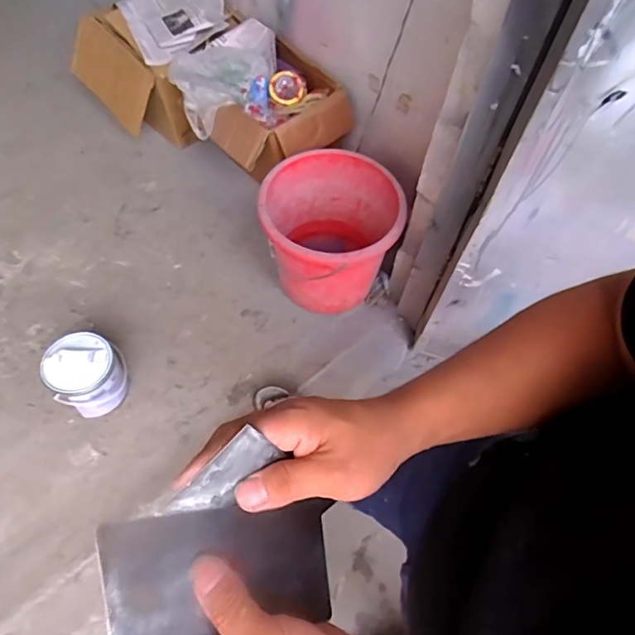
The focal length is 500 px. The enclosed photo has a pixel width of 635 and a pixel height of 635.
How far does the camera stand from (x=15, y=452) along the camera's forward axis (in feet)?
3.977

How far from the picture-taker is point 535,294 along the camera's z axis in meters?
1.077

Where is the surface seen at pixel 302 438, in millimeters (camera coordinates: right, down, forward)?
(-8, 71, 298)

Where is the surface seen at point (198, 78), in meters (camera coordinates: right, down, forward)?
(-0.343, -0.695, 1.447)

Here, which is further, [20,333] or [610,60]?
[20,333]

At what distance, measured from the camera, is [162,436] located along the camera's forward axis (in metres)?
1.294

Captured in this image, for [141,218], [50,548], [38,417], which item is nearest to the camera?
[50,548]

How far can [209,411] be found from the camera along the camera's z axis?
134.9cm

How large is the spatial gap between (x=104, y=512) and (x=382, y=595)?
0.672 meters

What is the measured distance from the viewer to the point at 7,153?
69.91 inches

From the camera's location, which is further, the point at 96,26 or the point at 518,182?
the point at 96,26

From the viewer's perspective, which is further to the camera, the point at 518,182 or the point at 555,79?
the point at 518,182

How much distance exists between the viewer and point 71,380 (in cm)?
116.6

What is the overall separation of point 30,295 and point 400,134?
119.0 centimetres

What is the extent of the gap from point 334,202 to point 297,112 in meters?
0.287

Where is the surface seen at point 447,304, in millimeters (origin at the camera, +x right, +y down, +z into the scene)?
(314, -33, 1193)

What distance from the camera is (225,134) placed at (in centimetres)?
147.4

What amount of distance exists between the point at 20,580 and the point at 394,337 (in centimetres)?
105.7

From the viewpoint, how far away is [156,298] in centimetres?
151.6

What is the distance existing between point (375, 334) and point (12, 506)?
979 millimetres

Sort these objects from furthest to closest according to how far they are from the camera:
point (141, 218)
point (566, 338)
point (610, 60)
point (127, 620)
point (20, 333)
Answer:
point (141, 218) → point (20, 333) → point (610, 60) → point (566, 338) → point (127, 620)

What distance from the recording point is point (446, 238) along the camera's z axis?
1190 mm

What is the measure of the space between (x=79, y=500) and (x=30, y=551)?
0.427 ft
